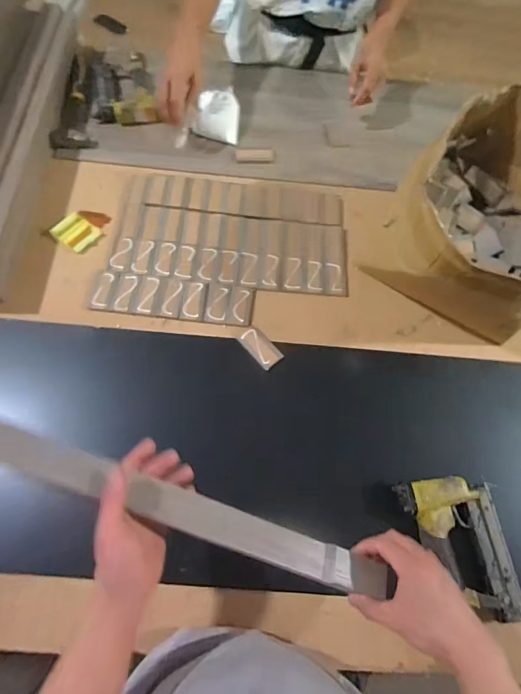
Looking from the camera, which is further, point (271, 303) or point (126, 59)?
point (126, 59)

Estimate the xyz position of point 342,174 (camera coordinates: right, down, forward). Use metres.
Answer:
(0.179, -0.373, 0.856)

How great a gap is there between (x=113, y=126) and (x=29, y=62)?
170mm

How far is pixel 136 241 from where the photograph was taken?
746mm

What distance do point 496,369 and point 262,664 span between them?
57.9 centimetres

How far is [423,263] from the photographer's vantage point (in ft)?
1.916

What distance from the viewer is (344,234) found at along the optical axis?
0.785 meters

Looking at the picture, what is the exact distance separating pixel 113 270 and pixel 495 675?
74.4 centimetres

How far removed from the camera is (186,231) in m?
0.766

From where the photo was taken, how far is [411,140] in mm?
909

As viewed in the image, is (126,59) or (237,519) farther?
(126,59)

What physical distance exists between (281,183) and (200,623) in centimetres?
79.3

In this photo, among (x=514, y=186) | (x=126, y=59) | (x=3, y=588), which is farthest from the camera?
(x=126, y=59)

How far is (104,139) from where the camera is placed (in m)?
0.845

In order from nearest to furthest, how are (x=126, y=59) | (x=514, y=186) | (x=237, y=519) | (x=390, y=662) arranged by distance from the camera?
(x=237, y=519), (x=390, y=662), (x=514, y=186), (x=126, y=59)

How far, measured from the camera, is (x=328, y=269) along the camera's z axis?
0.746 metres

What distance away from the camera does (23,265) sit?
2.326 feet

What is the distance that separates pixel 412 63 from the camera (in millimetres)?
1821

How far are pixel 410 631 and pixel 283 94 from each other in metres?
1.031

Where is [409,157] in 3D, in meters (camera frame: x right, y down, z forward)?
(0.328, -0.419, 0.873)

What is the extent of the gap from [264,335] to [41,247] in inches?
18.38

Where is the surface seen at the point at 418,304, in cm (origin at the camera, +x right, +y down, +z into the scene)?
(29.0, -7.7, 72.5)

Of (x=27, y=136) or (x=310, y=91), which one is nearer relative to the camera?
(x=27, y=136)
